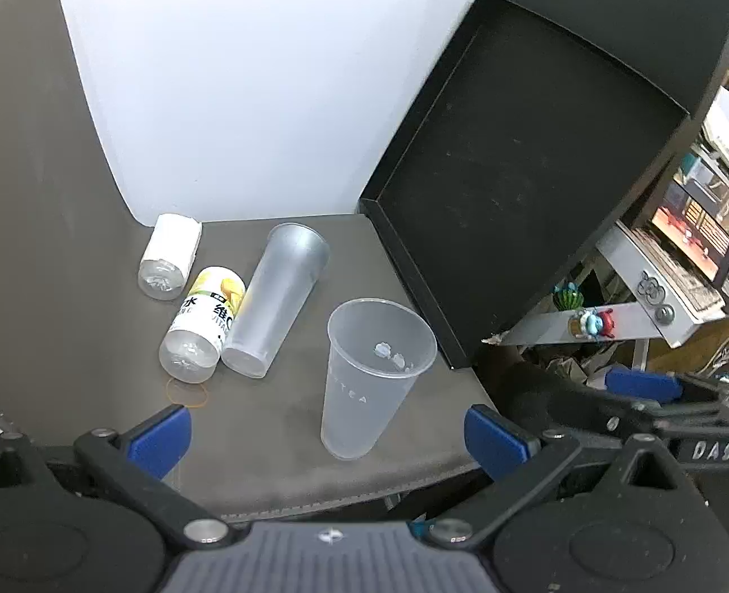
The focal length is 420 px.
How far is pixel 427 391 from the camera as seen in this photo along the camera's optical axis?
487mm

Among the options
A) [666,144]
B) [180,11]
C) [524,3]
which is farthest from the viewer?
[524,3]

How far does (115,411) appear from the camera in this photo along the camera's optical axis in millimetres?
311

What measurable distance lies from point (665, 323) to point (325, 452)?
366 mm

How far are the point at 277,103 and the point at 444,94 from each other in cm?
23.7

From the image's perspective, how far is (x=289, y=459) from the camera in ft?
1.22

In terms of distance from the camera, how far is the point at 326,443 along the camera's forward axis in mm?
385

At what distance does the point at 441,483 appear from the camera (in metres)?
0.41

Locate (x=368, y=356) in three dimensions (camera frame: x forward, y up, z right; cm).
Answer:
(36.9, -5.3, 0.3)

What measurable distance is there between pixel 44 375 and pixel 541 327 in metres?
0.51

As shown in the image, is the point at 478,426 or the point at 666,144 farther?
the point at 666,144

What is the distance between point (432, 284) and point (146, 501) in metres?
0.53

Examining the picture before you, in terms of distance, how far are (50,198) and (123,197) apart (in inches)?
10.02

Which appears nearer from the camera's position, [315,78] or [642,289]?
[642,289]

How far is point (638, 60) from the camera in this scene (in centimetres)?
30.6

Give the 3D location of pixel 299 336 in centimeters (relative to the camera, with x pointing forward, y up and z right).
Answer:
(47.9, -4.7, -7.4)

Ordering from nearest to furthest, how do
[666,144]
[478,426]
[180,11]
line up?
[478,426] < [666,144] < [180,11]

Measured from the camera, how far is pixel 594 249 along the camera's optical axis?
41.5 centimetres

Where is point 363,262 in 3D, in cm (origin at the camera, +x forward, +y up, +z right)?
(59.6, 4.9, -0.1)

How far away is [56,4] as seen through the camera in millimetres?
243

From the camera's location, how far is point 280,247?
1.574 ft

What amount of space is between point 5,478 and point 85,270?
32.1 centimetres

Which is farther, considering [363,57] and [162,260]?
[363,57]
